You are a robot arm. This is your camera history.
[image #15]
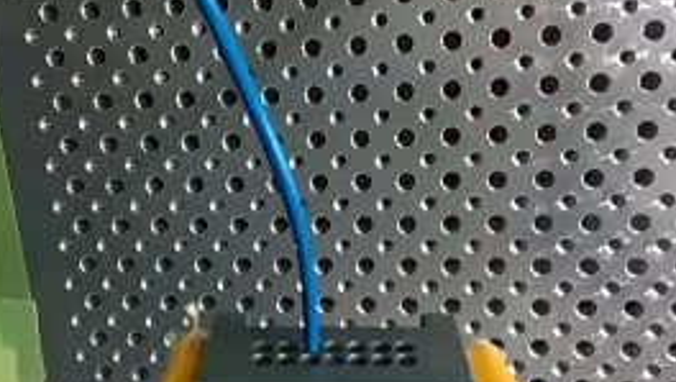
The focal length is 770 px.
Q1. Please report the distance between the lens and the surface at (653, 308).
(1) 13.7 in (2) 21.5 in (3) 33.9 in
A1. 1

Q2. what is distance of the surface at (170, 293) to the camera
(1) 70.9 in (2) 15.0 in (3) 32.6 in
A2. 2

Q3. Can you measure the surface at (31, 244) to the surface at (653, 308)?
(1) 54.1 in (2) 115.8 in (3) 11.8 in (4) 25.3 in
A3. 3

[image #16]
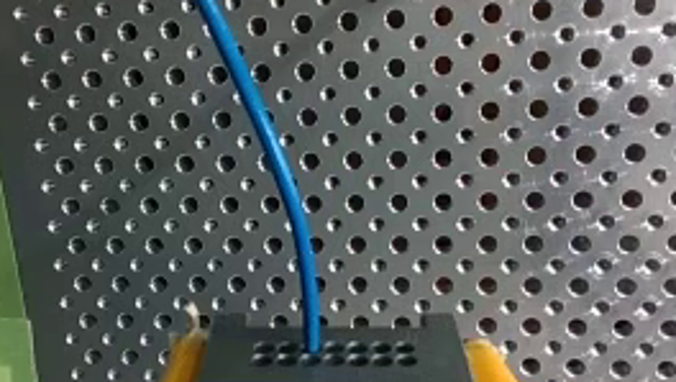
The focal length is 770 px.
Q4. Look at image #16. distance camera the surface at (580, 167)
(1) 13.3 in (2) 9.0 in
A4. 1

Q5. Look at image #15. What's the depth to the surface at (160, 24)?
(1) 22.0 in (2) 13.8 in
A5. 2

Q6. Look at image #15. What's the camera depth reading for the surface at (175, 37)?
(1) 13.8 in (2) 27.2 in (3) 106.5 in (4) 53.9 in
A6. 1

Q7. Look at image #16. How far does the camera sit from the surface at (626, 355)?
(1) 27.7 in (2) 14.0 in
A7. 2

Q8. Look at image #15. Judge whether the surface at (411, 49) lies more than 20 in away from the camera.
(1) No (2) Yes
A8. 1

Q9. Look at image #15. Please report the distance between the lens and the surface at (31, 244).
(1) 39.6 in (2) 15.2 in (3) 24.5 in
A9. 2

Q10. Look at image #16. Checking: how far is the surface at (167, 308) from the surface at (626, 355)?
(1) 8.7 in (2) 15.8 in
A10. 1

